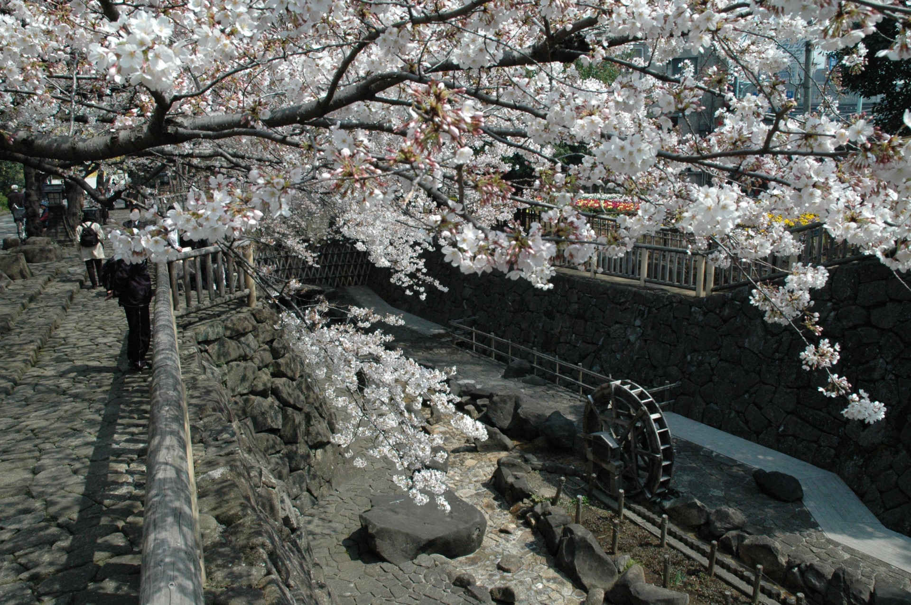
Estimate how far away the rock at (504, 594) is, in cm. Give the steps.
Endpoints: (490, 595), (516, 595)
Actual size ≈ 30.2 cm
Size in pixels = 516 − 490 = 26 px
Focal length ≈ 590 px
Distance = focal length × actual size ÷ size in pixels = 590 × 30.2 ÷ 26 = 685.3 cm
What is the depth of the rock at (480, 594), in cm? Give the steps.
Endpoints: (465, 588), (492, 601)
Actual size ≈ 33.4 cm
Size in pixels = √((492 − 465)² + (601 − 588)²) = 30 px
Distance = focal length × actual size ÷ size in pixels = 590 × 33.4 ÷ 30 = 656.9 cm
